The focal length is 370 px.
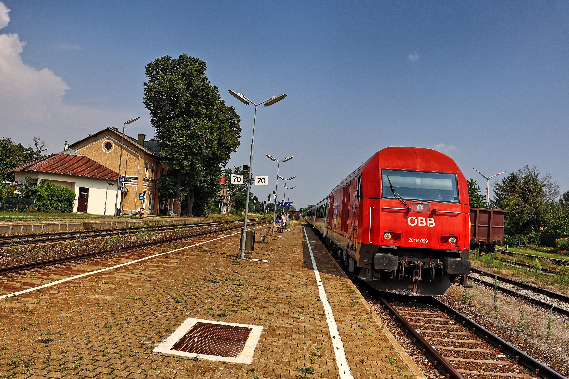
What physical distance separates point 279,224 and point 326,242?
952cm

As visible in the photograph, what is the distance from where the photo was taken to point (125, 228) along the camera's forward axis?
22.1m

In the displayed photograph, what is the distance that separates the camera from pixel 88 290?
6785mm

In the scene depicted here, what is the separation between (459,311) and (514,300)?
2.90m

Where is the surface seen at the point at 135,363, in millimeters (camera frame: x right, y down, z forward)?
(-1600, 1864, 3936)

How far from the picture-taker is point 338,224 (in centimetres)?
1379

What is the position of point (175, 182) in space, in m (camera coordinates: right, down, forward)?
(-11.79, -0.80, 39.53)

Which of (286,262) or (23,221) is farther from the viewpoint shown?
(23,221)

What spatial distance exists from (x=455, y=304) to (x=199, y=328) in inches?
255

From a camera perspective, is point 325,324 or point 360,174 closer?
point 325,324

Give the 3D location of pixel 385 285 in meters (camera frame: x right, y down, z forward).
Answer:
(2.30, 2.20, 8.39)

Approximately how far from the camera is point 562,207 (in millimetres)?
57031

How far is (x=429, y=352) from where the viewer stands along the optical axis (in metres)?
5.18

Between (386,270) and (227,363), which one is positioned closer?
(227,363)

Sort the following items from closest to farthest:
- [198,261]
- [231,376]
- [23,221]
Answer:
[231,376] < [198,261] < [23,221]

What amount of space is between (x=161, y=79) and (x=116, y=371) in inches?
1478

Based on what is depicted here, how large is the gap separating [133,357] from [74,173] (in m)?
34.9

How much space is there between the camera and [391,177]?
8.62m

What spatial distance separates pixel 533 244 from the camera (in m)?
33.2

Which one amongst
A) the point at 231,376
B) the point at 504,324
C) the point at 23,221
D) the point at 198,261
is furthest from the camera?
the point at 23,221

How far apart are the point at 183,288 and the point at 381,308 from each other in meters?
4.31

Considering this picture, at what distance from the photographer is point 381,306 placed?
8227 mm

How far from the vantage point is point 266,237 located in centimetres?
2377
